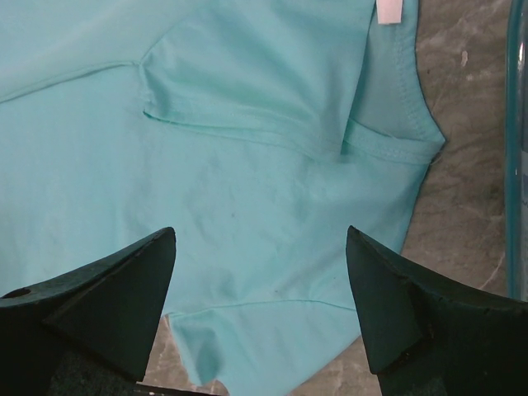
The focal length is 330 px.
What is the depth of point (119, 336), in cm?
9.5
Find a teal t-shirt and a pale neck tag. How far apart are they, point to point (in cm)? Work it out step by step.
Teal t-shirt: at (261, 127), depth ≈ 24.4 cm
Pale neck tag: at (393, 14), depth ≈ 20.0 cm
Offset in the image plane ≈ 10.4 cm
Depth offset = 24.4 - 20.0 = 4.4 cm
Total distance = sqrt(offset in the image plane^2 + depth offset^2) = sqrt(10.4^2 + 4.4^2) = 11.3 cm
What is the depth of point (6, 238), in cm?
34.6
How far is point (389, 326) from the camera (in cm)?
9.3
